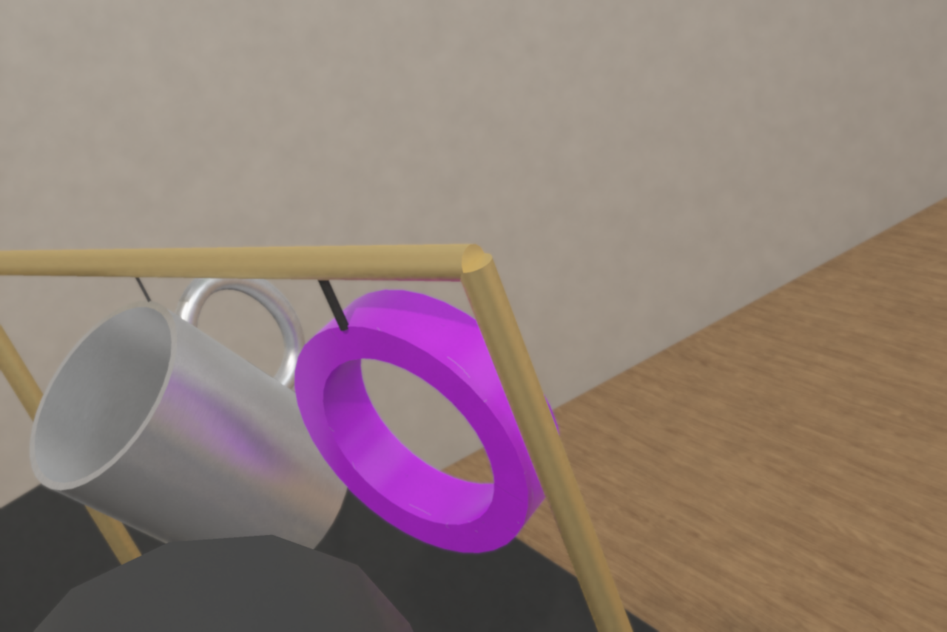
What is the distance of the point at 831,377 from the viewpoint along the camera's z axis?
2.502 metres

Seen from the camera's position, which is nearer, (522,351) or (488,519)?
(522,351)

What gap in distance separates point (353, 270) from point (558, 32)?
7.215 feet

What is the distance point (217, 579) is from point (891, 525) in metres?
2.060

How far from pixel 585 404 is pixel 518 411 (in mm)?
2403

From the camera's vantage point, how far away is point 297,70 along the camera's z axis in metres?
2.292

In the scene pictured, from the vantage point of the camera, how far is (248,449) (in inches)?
17.88

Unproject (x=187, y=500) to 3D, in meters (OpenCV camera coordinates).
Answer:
(-0.111, 0.072, 0.445)

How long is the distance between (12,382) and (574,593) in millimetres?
478

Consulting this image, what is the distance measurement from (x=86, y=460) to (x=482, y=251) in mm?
230

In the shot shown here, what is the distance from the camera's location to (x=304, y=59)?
2.290 metres

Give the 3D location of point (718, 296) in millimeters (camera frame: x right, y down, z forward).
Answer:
(610, -49, 2846)

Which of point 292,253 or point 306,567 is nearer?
point 306,567

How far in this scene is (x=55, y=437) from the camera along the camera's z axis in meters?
0.473

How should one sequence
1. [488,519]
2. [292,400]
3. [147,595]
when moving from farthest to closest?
[292,400]
[488,519]
[147,595]

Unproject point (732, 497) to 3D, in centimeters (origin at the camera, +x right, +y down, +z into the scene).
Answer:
(51.5, 36.1, 226.7)

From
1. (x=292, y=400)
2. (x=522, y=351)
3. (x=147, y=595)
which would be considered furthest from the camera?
(x=292, y=400)

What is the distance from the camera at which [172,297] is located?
7.690 ft

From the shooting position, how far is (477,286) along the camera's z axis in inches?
13.32

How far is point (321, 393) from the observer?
1.406 ft

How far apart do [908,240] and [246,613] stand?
2.949 m

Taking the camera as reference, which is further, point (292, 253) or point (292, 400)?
point (292, 400)

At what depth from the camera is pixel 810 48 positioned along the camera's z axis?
271.8cm
